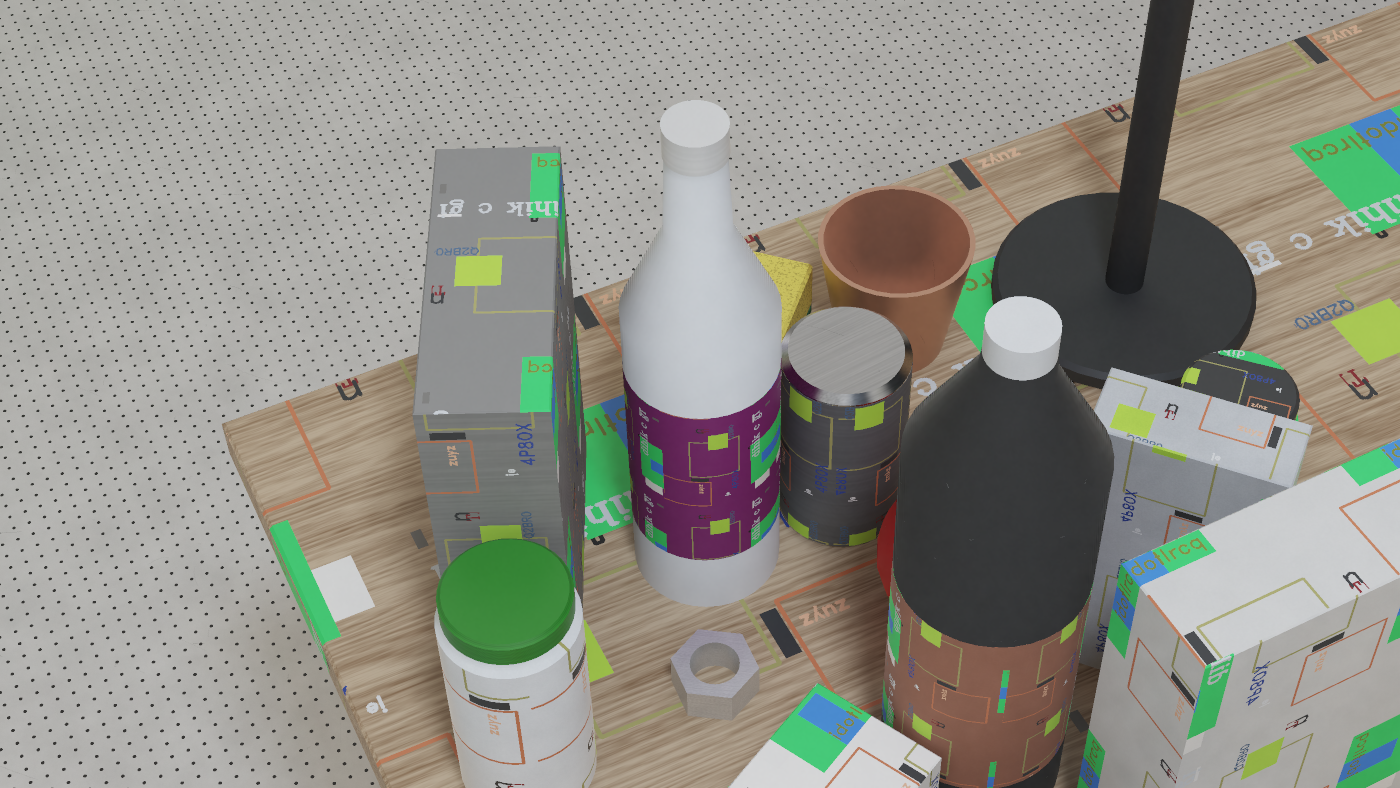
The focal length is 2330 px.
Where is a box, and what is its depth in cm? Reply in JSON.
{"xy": [500, 358], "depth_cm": 101.6}
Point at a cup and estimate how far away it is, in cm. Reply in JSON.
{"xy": [899, 260], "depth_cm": 131.9}
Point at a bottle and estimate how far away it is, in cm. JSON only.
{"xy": [996, 557], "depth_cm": 94.7}
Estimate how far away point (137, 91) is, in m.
2.489
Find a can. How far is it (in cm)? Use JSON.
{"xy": [842, 423], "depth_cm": 114.3}
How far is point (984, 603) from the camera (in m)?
0.972
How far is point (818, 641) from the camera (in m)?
1.186
